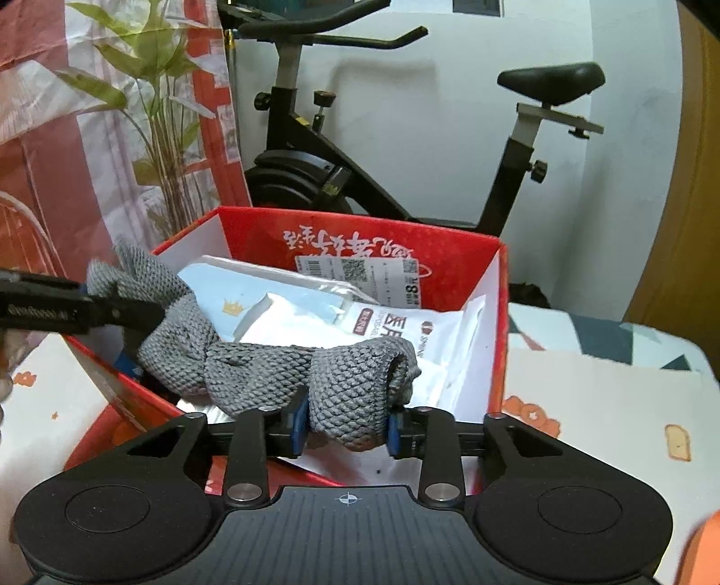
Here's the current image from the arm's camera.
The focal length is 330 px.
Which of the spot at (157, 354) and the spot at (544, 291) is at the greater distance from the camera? The spot at (544, 291)
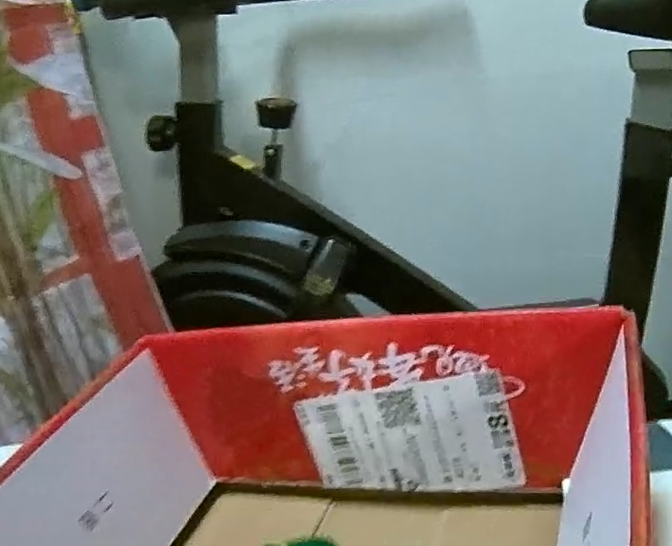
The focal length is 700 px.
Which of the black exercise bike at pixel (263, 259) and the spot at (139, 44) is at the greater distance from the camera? The spot at (139, 44)
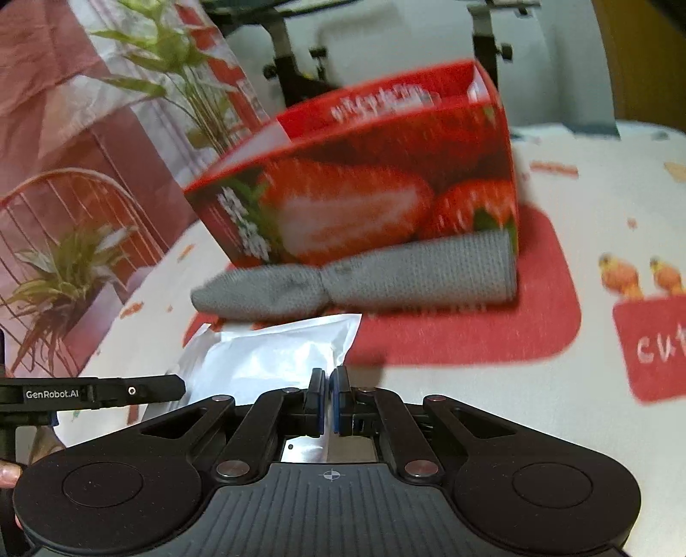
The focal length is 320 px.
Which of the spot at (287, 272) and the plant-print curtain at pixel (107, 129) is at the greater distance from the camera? The plant-print curtain at pixel (107, 129)
